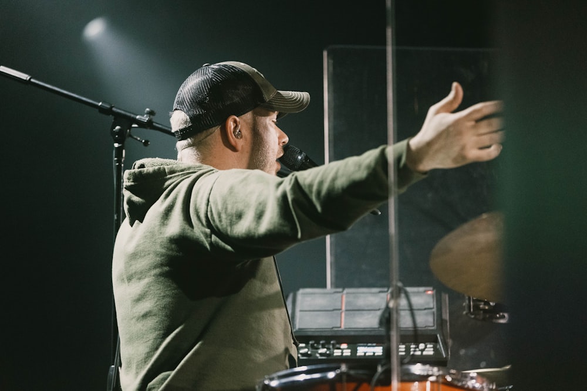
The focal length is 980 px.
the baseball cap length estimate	0.26 m
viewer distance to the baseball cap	1.88 m
